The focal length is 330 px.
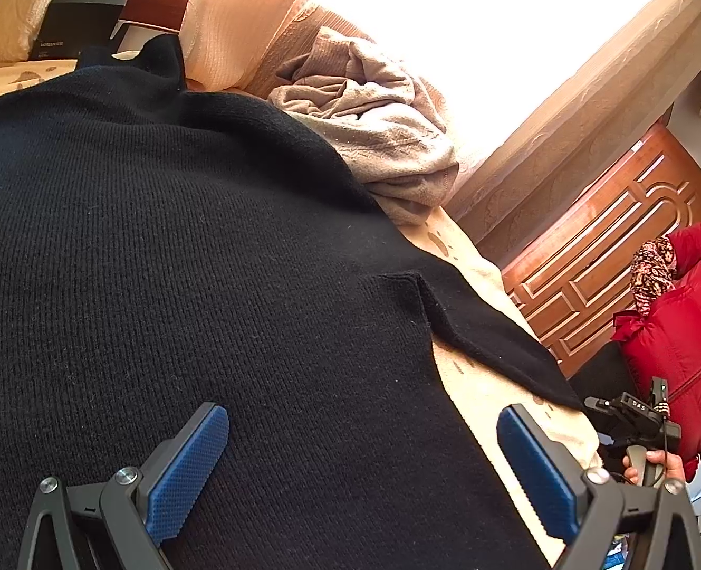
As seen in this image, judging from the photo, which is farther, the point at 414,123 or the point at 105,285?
the point at 414,123

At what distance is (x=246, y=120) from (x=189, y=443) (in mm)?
211

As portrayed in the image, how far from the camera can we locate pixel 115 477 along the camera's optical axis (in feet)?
0.183

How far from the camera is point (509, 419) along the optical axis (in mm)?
87

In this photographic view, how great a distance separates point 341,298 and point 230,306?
0.222 feet

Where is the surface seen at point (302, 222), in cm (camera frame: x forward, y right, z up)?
(21.1, -3.2, 4.1)

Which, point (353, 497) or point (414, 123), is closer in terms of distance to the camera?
point (353, 497)

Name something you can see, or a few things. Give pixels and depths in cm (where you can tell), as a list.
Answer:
- black box (79, 26)
- cream bedspread (479, 385): 23.0 cm
- crumpled beige garment (369, 126): 27.9 cm
- black knit sweater (184, 243): 14.4 cm
- carved wooden board (606, 248): 147.0 cm

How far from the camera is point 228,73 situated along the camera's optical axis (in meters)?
0.299

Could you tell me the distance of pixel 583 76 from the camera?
1.578ft

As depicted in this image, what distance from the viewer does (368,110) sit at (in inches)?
12.84

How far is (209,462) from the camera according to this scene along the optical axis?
3.32 inches

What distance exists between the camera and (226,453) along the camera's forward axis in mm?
98

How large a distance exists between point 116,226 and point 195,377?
0.083m

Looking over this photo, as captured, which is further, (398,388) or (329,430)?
(398,388)

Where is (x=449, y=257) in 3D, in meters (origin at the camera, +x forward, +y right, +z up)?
(0.388, 0.122, 0.035)

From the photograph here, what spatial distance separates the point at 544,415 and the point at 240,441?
0.297 metres

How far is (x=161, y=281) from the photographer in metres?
0.124
